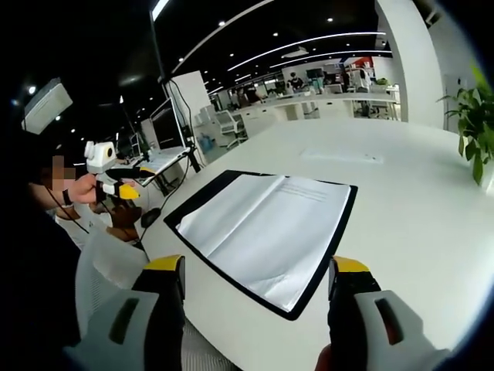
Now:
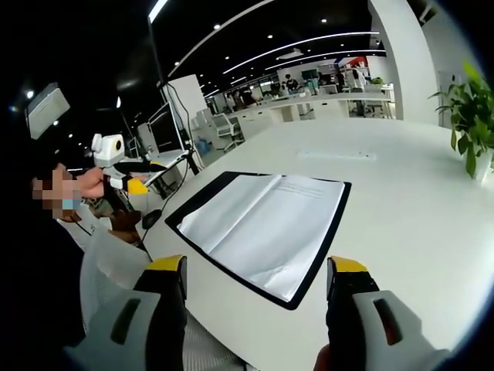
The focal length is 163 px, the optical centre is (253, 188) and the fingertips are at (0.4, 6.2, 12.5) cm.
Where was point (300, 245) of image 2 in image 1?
[302, 252]
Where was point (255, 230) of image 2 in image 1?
[256, 234]
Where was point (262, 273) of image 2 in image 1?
[263, 282]
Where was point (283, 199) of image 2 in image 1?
[286, 201]
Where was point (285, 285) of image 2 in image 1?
[286, 295]
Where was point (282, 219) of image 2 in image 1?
[285, 223]
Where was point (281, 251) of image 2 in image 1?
[283, 258]
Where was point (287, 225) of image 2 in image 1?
[290, 230]
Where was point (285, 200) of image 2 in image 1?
[288, 203]
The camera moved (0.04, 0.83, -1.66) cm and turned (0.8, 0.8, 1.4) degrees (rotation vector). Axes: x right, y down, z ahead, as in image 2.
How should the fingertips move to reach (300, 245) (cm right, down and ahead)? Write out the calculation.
Match in image 1: (302, 252)
Lens distortion: small
With the camera's turn undone = (302, 252) rotated by (-0.8, -0.8, -1.4) degrees = (301, 253)
Parallax in y = 253 - 245 = 8 px, too small to triangulate
Depth by eye ≈ 25.5 cm
Right of the camera ≈ 7.8 cm
Down from the camera ≈ 9.5 cm
Offset = (right, down, depth) - fingertips = (7.8, 9.5, 25.5) - (0.4, 6.2, 12.5) = (7.4, 3.3, 13.0) cm
Between the fingers? no
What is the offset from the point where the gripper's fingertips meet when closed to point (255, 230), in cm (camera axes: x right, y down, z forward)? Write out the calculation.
Match in image 1: (256, 234)
Lens distortion: small
With the camera's turn undone = (256, 234) rotated by (-0.8, -0.8, -1.4) degrees = (255, 236)
Parallax in y = 236 - 230 = 6 px, too small to triangulate
Depth by eye ≈ 32.0 cm
Right of the camera ≈ 0.3 cm
Down from the camera ≈ 8.4 cm
Offset = (right, down, depth) - fingertips = (0.3, 8.4, 32.0) - (0.4, 6.2, 12.5) = (-0.1, 2.2, 19.5) cm
Between the fingers? no
